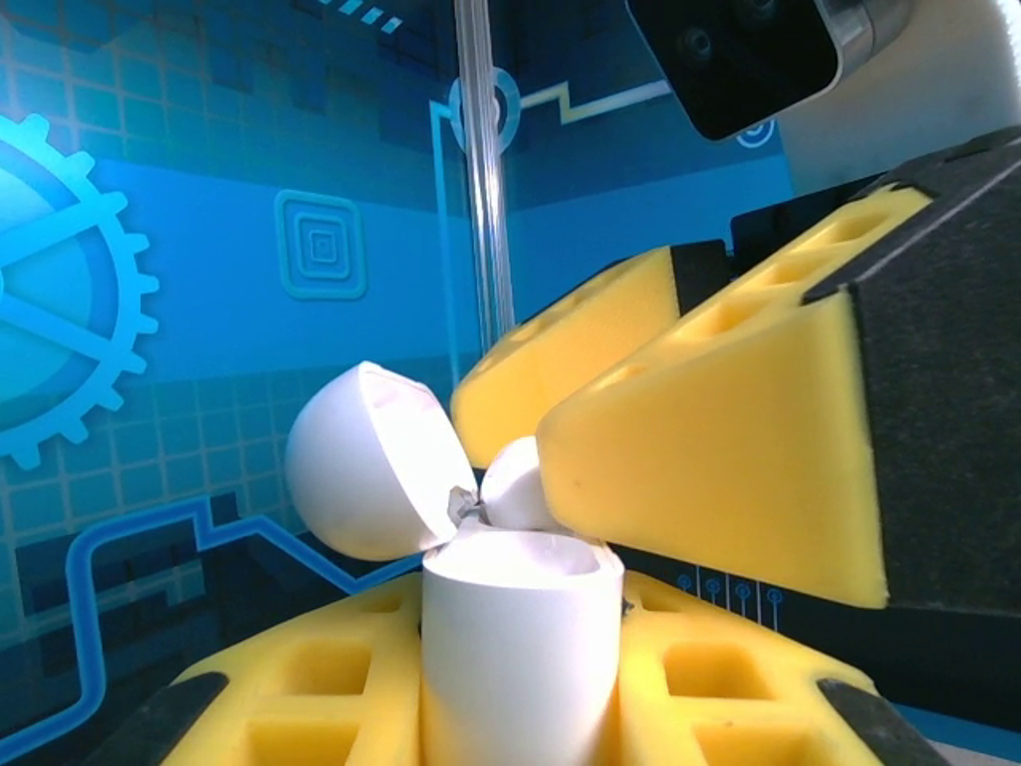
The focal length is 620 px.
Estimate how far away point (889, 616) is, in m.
0.658
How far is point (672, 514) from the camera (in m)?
0.073
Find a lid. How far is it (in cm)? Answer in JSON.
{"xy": [377, 466], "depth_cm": 5.6}
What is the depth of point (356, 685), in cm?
6.5
